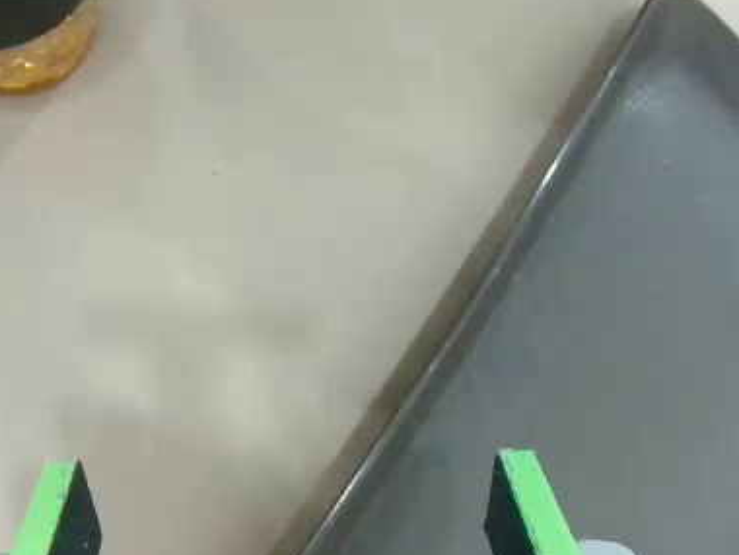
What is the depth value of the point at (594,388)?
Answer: 27.7 centimeters
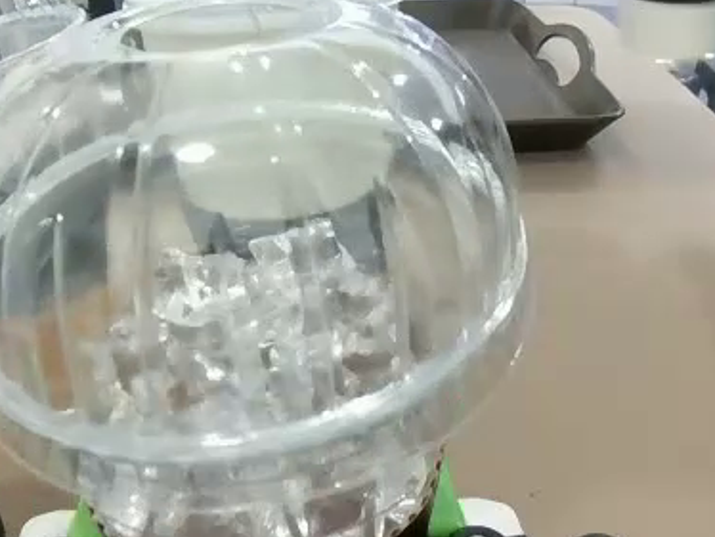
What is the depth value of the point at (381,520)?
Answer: 10.6 centimeters
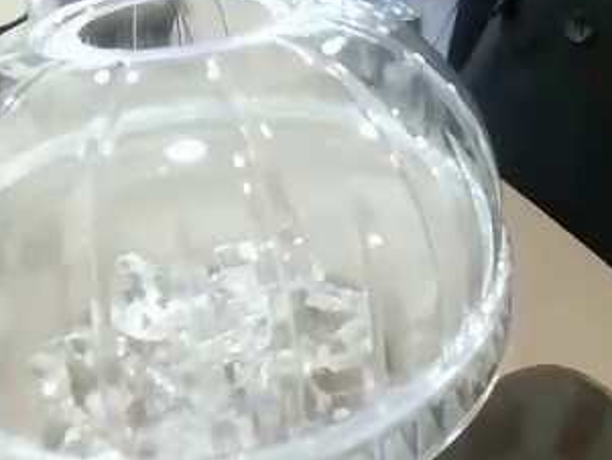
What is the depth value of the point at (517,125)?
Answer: 51.6 centimeters
